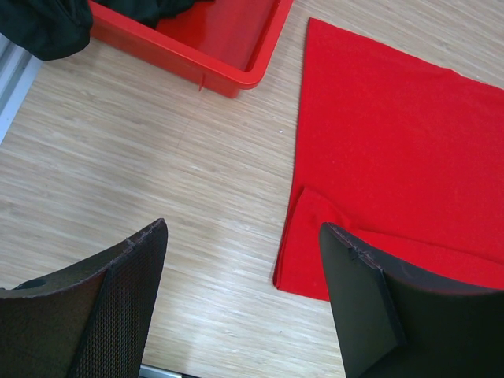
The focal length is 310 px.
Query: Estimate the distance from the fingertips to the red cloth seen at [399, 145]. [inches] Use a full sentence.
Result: The distance from the fingertips to the red cloth seen at [399, 145] is 14.0 in.
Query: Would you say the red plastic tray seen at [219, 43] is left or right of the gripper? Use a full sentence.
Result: From the hand's current position, the red plastic tray seen at [219, 43] is to the left.
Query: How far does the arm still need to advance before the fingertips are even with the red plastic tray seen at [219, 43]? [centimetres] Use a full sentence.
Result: In the gripper's forward direction, the gap from the tips to the red plastic tray seen at [219, 43] measures 30.5 cm.
